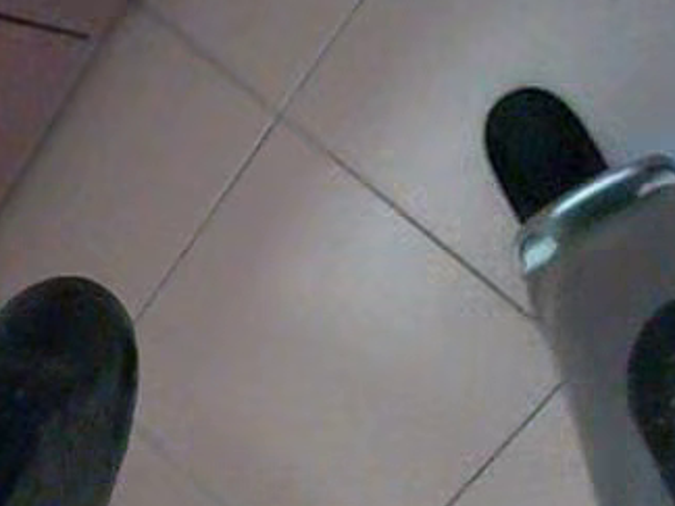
Give me the range from the camera to the spot at 215,44. A rough figure will do. Spell it out.
sixty-seven centimetres
i need the depth for the spot at 482,182
A rough figure will do. Spell it out.
sixty-four centimetres
Calculate the distance from the spot at 411,344 to the spot at 482,182. A rough figure will do. Spell it out.
fourteen centimetres
Which is further into the scene, the spot at 90,440 or the spot at 38,73?
the spot at 38,73
Camera-to-spot at 411,344 range? A rough figure will do. Spell it out.
sixty-seven centimetres
I want to know how far the spot at 442,253 is from the camera. A rough figure will do. Spell it out.
sixty-five centimetres
The spot at 90,440 is how far from the spot at 38,73? A rough figure will do. Spell it out.
fifty-four centimetres
